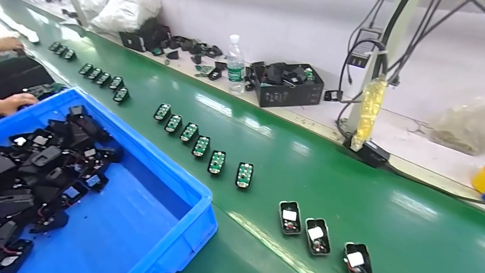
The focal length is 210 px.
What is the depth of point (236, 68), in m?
0.80
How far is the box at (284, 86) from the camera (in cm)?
86.3
